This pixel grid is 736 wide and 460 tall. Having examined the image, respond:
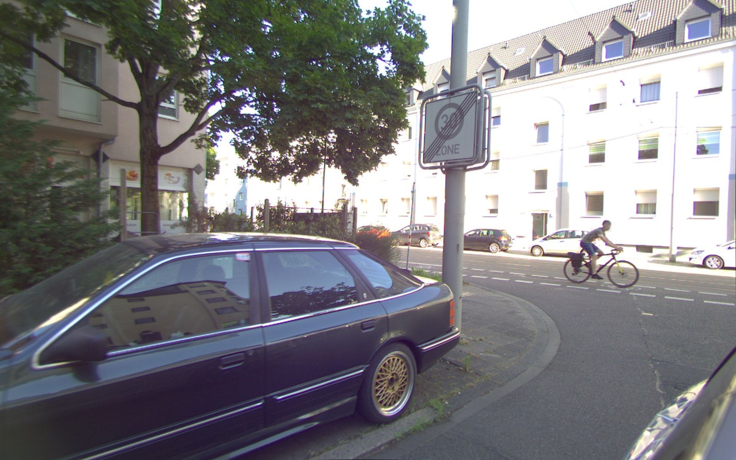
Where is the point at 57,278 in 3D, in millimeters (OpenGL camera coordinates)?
(-1901, -319, -2367)

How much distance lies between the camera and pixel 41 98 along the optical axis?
4.42m

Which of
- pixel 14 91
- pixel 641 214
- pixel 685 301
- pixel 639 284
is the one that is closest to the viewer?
pixel 14 91

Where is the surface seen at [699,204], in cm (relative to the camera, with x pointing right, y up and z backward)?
(2054, 121, -2324)

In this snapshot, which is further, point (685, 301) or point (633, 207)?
point (633, 207)

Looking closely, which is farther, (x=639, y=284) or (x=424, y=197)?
(x=424, y=197)

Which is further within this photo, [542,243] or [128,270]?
[542,243]

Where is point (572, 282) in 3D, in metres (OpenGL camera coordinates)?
(5.69, -1.48, -10.32)

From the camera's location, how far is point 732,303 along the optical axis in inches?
304

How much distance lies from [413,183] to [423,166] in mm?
6189

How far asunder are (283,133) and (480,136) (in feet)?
10.1

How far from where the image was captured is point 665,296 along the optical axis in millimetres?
8452

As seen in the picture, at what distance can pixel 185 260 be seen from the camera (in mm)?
2165

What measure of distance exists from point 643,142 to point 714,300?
17.3 m

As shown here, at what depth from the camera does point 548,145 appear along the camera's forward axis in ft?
81.3

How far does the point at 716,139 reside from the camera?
1966 cm

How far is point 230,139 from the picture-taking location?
11.1m

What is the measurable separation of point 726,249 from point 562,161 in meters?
9.69

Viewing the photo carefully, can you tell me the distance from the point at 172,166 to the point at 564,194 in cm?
2217

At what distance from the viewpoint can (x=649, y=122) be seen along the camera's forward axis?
2116cm

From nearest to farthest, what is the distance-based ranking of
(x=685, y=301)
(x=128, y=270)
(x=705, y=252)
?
(x=128, y=270) < (x=685, y=301) < (x=705, y=252)

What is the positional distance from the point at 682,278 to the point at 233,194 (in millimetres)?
65032

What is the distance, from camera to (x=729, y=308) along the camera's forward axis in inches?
287
